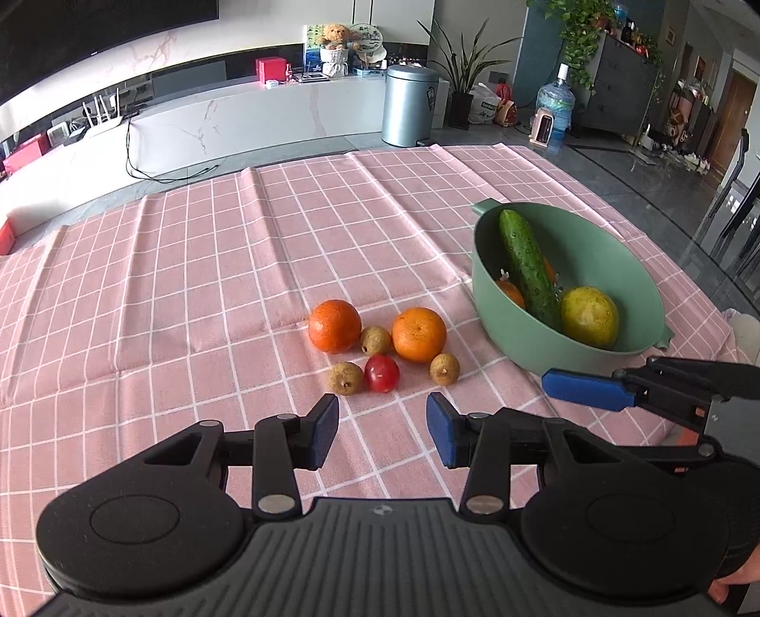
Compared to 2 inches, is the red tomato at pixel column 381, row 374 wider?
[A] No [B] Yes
A
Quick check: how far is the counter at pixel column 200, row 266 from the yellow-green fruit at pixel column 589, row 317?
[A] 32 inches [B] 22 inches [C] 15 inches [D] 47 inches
C
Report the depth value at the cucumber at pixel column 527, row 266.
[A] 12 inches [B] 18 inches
A
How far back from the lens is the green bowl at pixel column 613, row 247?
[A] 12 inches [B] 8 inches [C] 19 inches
A
